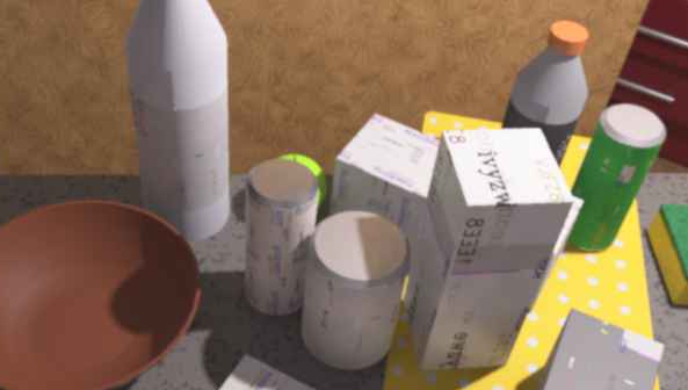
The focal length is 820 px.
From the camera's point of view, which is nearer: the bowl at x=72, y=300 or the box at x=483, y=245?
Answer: the box
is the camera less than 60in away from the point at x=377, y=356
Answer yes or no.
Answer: yes
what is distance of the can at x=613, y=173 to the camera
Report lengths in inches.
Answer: 27.0in
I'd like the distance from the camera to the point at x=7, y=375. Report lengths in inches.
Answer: 22.9in
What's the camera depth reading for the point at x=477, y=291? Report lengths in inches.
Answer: 22.8in
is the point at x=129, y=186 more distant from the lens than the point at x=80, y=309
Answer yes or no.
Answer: yes
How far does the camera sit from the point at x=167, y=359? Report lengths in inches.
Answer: 24.9in
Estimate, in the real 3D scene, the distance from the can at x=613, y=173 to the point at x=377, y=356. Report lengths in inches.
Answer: 9.8in
